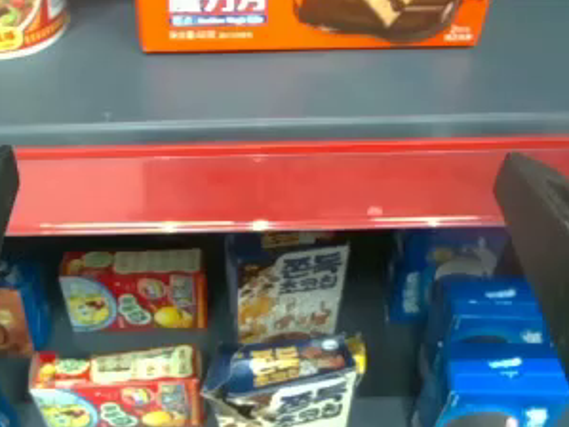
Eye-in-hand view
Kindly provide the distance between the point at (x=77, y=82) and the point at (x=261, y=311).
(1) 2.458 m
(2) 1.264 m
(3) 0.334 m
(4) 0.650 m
(3)
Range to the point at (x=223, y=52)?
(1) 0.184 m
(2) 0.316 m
(2)
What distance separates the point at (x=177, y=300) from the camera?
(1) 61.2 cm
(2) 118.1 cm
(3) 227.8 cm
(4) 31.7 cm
(1)
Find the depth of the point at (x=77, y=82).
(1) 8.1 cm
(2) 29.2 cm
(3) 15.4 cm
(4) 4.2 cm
(2)
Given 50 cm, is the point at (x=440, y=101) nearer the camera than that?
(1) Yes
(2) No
(1)
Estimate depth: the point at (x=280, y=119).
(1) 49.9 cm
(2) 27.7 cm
(2)
